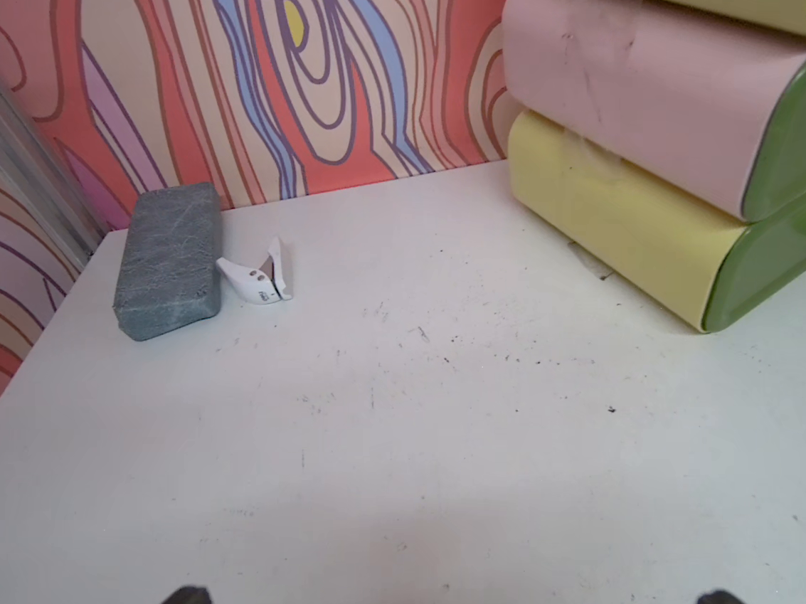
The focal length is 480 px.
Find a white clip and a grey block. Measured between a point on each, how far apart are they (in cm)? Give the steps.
White clip: at (259, 285), depth ≈ 35.4 cm
Grey block: at (169, 276), depth ≈ 35.9 cm
Gap in the image plane ≈ 7.0 cm
Depth gap = 35.9 − 35.4 = 0.5 cm
Total distance = √(gap in the image plane² + depth gap²) = √(7.0² + 0.5²) = 7.0 cm
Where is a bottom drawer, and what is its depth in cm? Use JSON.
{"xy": [710, 264], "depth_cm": 24.8}
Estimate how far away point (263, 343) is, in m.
0.341
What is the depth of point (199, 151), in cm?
46.5
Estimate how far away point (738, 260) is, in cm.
24.3
